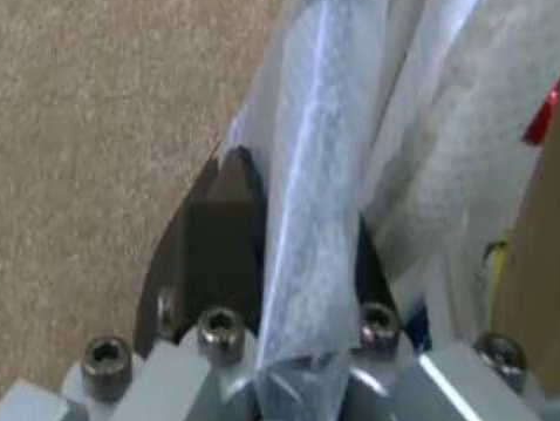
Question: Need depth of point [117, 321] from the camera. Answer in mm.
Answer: Approx. 341 mm.

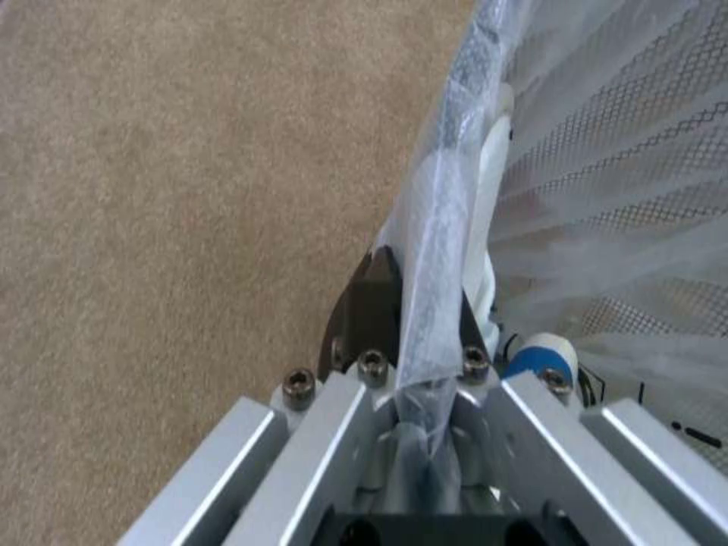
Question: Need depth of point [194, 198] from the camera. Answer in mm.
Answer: Approx. 390 mm.

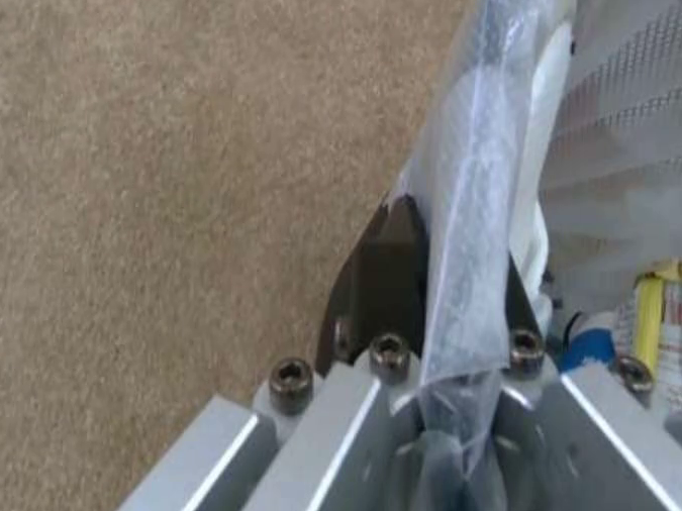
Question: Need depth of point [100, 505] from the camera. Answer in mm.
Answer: Approx. 311 mm.

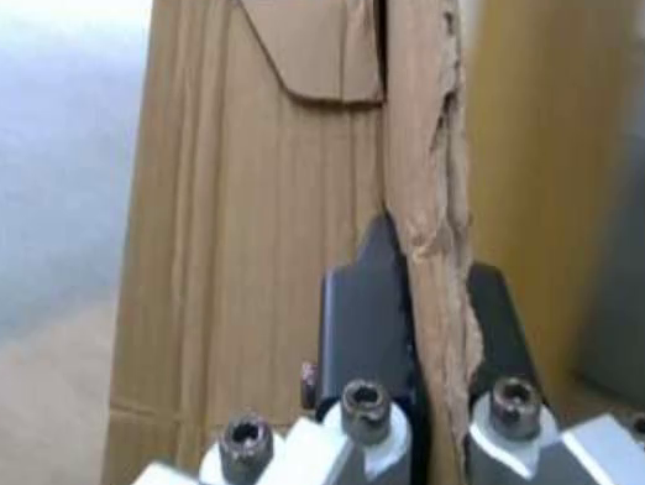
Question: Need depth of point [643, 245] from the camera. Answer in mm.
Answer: Approx. 810 mm.

